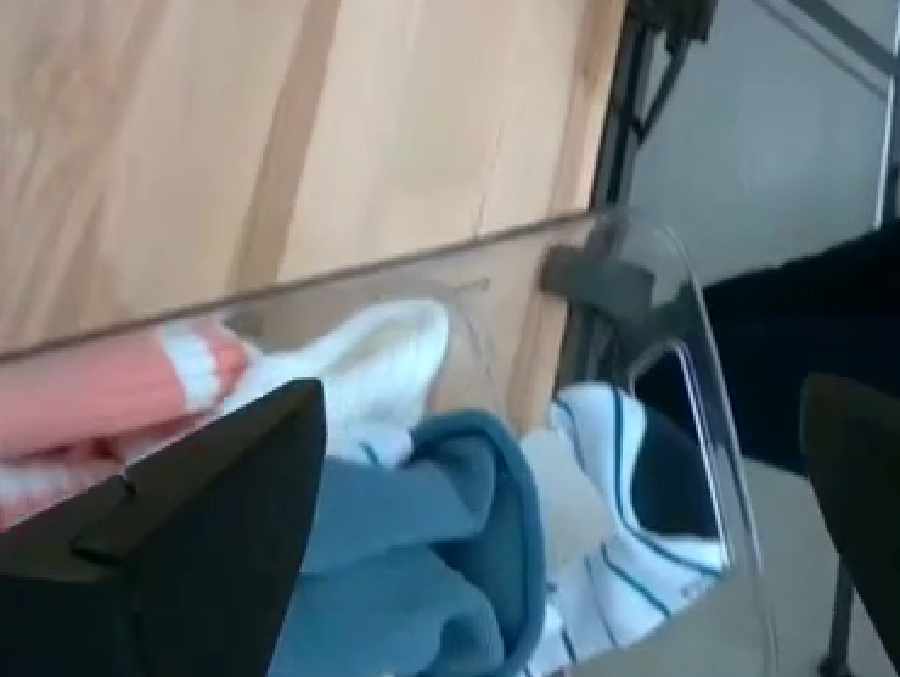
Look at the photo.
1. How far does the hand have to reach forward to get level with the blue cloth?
2.3 inches
